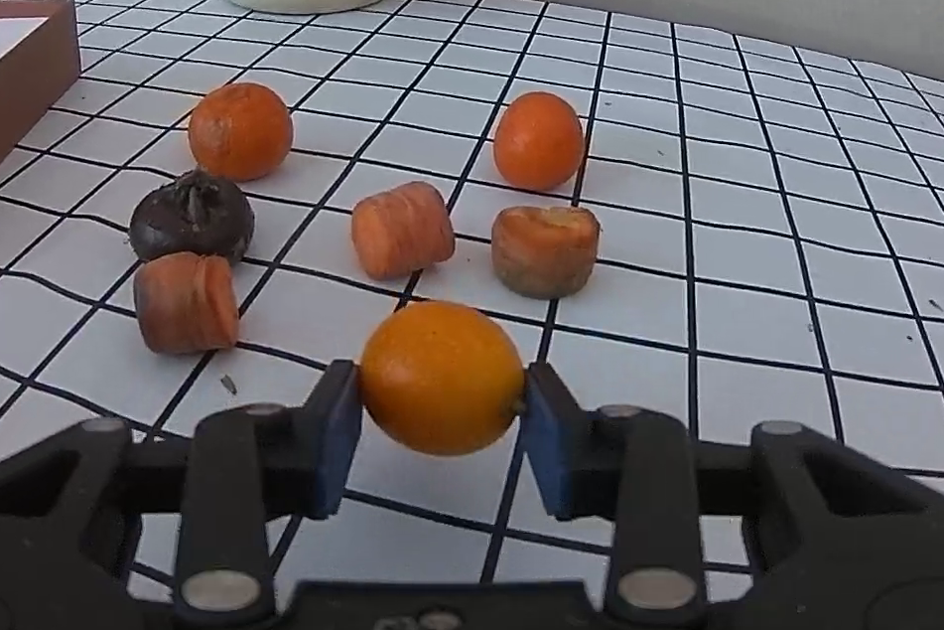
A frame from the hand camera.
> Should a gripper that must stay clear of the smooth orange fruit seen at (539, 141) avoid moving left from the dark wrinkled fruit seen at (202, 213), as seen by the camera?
no
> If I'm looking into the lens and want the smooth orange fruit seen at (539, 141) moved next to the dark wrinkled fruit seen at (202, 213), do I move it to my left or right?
right
